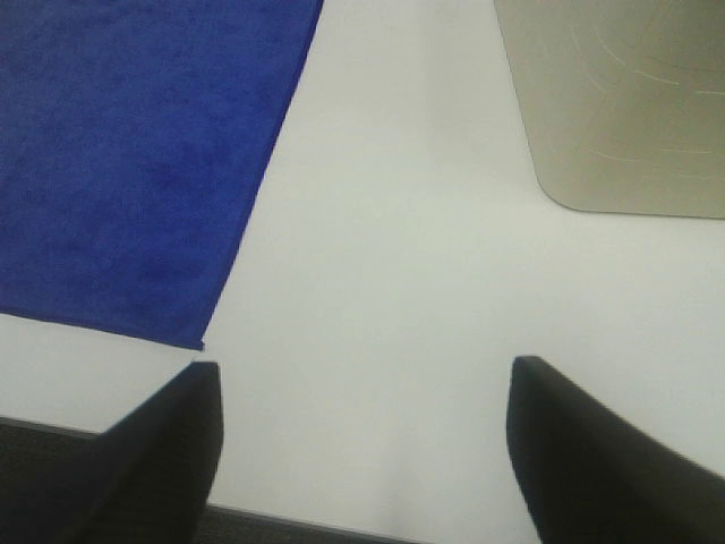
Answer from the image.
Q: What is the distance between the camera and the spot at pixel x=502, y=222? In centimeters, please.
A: Roughly 40.1 cm
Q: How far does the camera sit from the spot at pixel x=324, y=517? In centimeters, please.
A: Roughly 30.3 cm
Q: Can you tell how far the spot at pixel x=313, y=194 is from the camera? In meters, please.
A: Roughly 0.417 m
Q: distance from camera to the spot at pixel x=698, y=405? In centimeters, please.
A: Roughly 33.3 cm
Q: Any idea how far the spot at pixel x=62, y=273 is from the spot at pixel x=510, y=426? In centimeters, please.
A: Roughly 33.2 cm
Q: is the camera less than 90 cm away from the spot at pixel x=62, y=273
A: Yes
